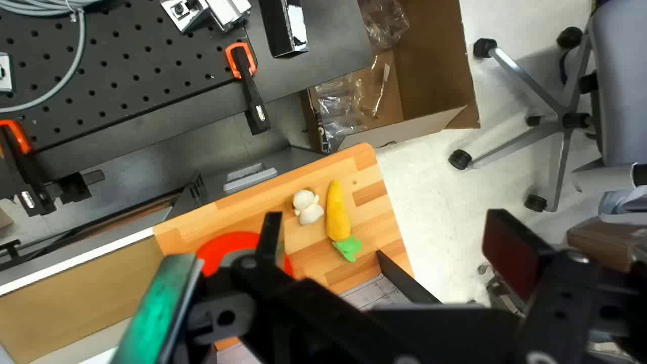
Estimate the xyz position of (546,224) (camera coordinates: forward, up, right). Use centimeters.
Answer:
(151.2, -17.3, 91.0)

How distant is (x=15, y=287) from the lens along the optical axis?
0.564 meters

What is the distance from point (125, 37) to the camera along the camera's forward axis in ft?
1.352

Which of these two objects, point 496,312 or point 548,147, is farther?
point 548,147

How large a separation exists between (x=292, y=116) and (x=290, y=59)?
2.327 ft

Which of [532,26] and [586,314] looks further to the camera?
[532,26]

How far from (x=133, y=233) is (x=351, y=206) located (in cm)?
36.1

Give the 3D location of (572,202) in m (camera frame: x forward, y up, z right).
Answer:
(1.523, -0.087, 1.024)

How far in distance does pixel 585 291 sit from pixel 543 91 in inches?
54.07

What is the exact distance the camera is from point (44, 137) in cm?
40.8

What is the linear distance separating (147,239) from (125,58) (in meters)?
0.368

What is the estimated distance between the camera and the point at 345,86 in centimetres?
114.4

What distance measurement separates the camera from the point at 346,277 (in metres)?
0.677

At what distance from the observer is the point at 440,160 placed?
135.9cm

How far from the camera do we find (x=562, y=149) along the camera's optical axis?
1336 millimetres

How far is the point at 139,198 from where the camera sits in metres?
1.107

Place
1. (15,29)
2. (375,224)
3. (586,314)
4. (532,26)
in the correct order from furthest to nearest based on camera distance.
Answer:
(532,26) > (375,224) > (15,29) > (586,314)

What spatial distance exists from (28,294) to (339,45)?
0.664 metres

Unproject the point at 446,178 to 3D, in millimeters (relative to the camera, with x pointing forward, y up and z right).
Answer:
(1376, 12, 459)

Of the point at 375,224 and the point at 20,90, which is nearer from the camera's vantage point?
the point at 20,90

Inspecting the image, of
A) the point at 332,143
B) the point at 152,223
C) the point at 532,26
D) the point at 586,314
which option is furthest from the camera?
the point at 532,26

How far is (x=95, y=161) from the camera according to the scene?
1.418 ft

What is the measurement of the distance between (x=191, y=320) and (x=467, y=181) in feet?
4.678
